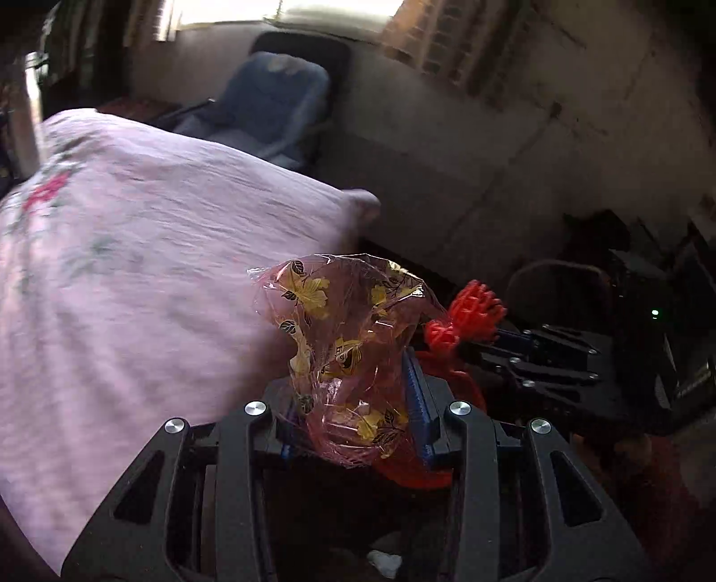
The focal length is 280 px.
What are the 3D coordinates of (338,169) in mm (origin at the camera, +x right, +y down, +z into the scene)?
(-77, -452, 990)

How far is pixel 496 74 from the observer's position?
19.27 inches

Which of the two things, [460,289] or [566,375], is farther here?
[460,289]

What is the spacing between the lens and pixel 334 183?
1042 millimetres

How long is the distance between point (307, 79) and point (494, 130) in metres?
0.598

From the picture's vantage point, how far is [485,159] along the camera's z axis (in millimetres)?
774

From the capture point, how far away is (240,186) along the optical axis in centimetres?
21.1

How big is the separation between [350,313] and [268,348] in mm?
58

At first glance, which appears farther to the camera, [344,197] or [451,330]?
[344,197]

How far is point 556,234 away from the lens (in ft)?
2.761

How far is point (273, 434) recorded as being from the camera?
0.070 metres

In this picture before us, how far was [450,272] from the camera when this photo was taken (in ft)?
3.789

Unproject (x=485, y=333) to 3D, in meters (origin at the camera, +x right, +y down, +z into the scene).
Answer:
(0.091, 0.034, 0.181)

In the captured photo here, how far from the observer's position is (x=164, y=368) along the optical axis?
0.378 feet

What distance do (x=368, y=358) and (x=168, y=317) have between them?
0.116 metres

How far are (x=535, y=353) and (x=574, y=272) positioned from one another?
80.2 centimetres

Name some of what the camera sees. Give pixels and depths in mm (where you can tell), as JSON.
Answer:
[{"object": "pink floral tablecloth", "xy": [134, 269], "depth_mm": 141}, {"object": "blue armchair", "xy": [269, 103], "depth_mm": 726}, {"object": "bin", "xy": [416, 475]}]

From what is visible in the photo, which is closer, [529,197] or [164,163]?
[164,163]
